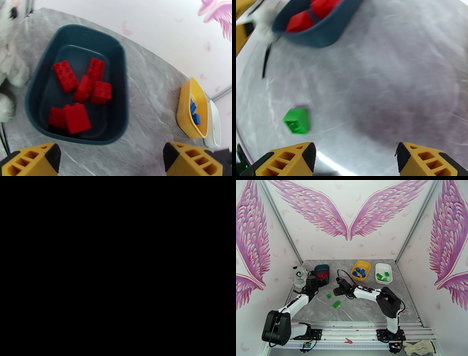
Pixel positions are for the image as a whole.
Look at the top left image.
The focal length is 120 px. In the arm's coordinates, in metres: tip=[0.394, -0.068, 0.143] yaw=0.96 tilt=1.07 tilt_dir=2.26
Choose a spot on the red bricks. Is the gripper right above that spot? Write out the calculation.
Red bricks: pixel (101, 92)
Spot straight below the gripper: (80, 151)
Offset right in the image ≈ 0.020 m
Offset up in the image ≈ 0.107 m
Image right, in the arm's axes = (cos(yaw), sin(yaw)) = (cos(0.96), sin(0.96)) = (0.574, 0.819)
Image up, in the arm's axes = (-sin(yaw), cos(yaw)) = (-0.819, 0.574)
Move = offset right × image right + offset up × image up = 0.020 × (0.574, 0.819) + 0.107 × (-0.819, 0.574) = (-0.076, 0.078) m
Target = tip + move = (0.394, -0.068) + (-0.076, 0.078) = (0.318, 0.010) m
Distance to move = √((-0.076)² + 0.078²) = 0.109 m
Lined up (within 0.02 m)? 0.109 ≥ 0.02, so no
